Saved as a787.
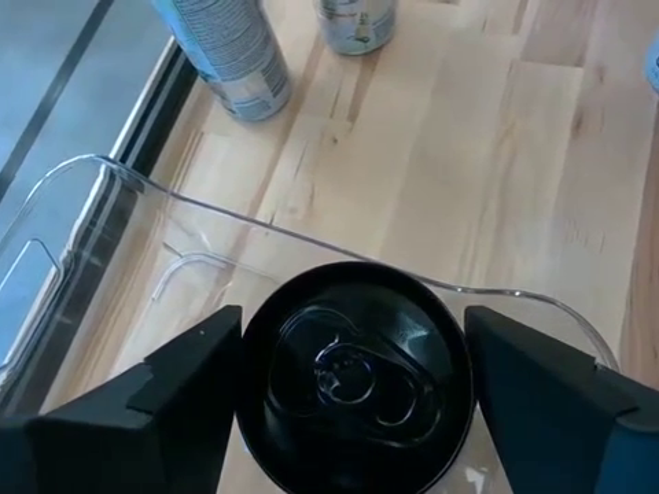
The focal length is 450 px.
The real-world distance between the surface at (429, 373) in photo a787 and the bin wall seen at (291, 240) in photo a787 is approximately 200 mm.
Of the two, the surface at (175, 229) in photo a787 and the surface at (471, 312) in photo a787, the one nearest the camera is the surface at (471, 312) in photo a787.
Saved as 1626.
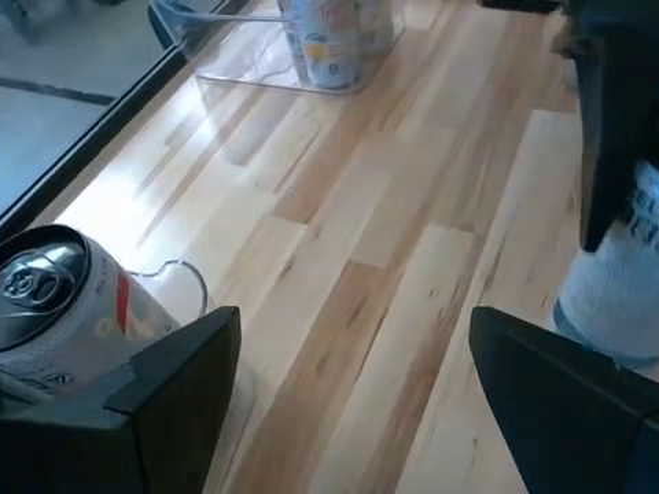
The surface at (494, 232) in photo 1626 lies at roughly 319 mm from the camera.
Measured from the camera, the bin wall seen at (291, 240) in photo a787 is 288 mm away.
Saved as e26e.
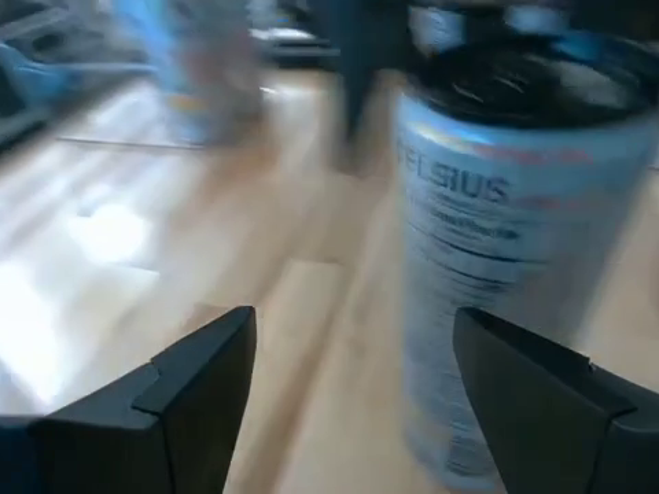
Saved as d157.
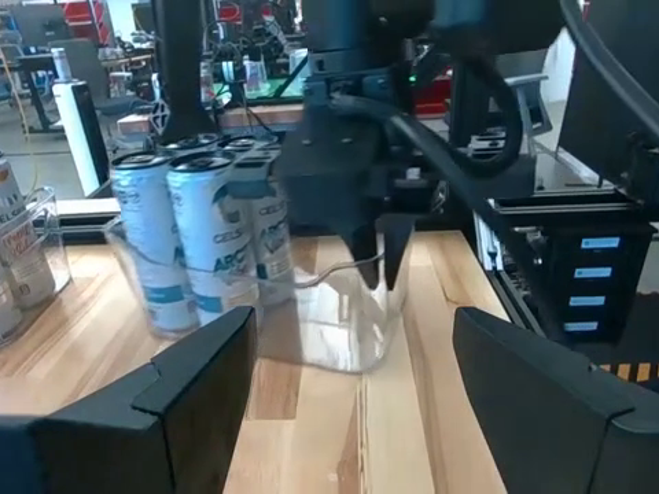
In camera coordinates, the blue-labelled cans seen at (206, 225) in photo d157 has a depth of 292 mm.
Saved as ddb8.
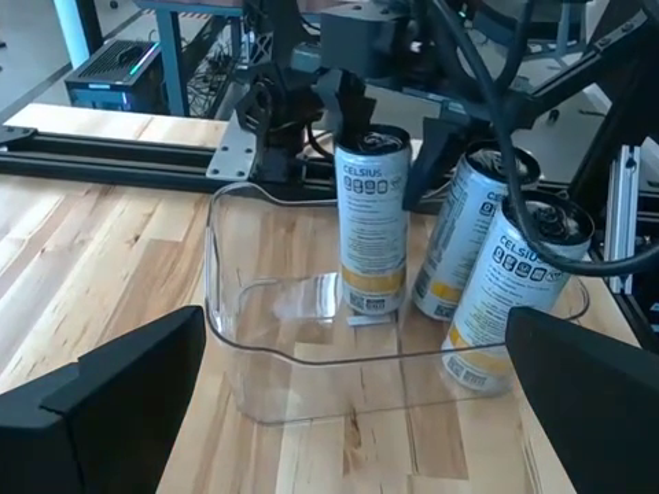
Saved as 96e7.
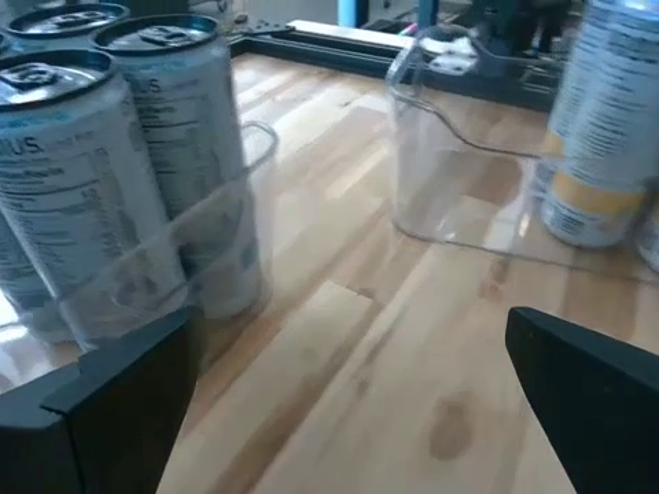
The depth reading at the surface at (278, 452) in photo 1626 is 259 mm.
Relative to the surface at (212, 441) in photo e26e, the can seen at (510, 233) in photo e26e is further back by 27 mm.
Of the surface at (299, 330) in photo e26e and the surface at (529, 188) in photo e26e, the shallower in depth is the surface at (529, 188) in photo e26e.
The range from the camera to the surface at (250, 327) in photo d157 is 97 mm.
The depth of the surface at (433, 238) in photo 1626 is 326 mm.
